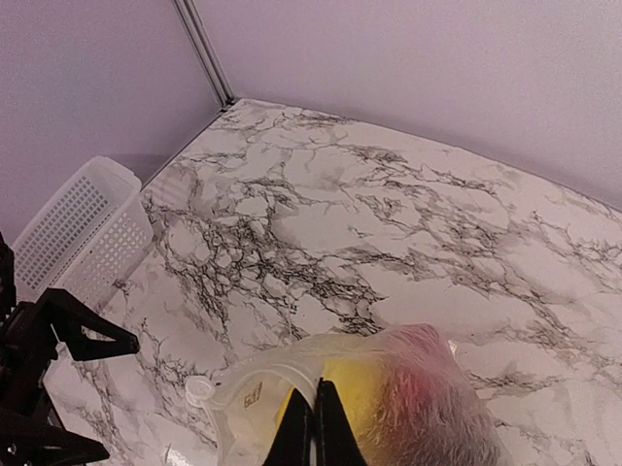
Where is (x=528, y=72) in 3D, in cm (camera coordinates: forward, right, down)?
(33.2, 29.1, -20.5)

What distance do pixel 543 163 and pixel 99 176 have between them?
782 millimetres

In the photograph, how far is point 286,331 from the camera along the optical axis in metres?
0.38

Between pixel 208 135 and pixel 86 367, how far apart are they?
0.50 m

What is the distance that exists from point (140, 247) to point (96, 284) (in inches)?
3.78

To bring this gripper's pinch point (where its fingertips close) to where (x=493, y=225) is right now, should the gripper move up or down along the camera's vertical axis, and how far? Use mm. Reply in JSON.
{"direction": "up", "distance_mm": 58}

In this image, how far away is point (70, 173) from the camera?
0.55 meters

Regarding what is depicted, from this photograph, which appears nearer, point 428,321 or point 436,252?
point 428,321

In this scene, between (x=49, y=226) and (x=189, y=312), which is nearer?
(x=189, y=312)

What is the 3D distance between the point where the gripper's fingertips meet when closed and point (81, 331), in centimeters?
23.0

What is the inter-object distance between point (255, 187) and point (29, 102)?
0.46m

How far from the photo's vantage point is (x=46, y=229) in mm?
528

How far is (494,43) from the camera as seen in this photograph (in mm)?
336

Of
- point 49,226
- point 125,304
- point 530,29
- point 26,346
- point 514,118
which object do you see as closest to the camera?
point 26,346

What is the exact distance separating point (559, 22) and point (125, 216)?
0.62 metres

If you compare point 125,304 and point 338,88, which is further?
point 338,88

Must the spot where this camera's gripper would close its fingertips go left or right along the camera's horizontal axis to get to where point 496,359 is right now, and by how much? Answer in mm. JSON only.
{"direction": "right", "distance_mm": 201}

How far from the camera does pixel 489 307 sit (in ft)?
1.08

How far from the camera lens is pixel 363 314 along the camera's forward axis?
0.37 meters

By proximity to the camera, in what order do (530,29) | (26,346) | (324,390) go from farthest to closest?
(530,29), (26,346), (324,390)

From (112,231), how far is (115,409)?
0.25m

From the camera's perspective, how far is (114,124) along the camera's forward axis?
1.958ft

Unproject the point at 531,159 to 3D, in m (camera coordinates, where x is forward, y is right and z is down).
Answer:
(0.417, 0.344, -0.107)

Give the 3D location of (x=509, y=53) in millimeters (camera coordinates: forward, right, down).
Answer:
(332, 265, -227)

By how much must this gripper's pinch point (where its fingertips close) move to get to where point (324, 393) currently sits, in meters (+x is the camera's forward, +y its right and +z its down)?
(-0.009, 0.005, -0.007)

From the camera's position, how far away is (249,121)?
65.9 centimetres

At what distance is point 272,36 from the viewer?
0.56 meters
